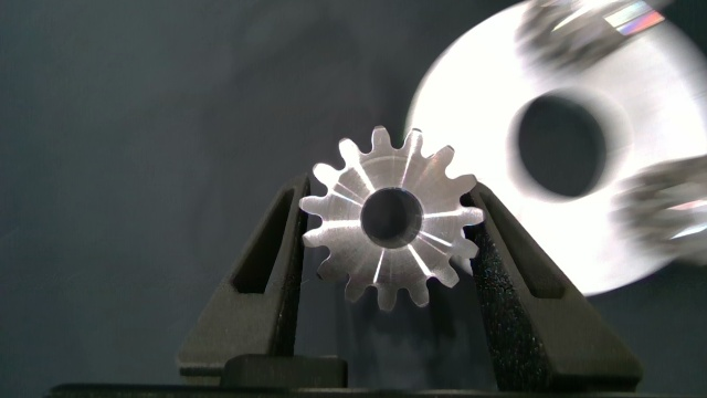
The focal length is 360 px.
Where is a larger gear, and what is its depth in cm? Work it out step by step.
Pixel: (396, 249)
Endpoints: (380, 127), (401, 288)
Size in pixels = sqrt((401 - 380)^2 + (288 - 127)^2) = 162 px
Actual size ≈ 4.3 cm
Depth = focal length * actual size / size in pixels = 360 * 4.3 / 162 = 9.6 cm
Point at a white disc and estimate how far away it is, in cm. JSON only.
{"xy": [639, 90], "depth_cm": 16.8}
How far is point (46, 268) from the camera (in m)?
0.18
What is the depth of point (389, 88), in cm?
17.9
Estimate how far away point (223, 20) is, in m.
0.18
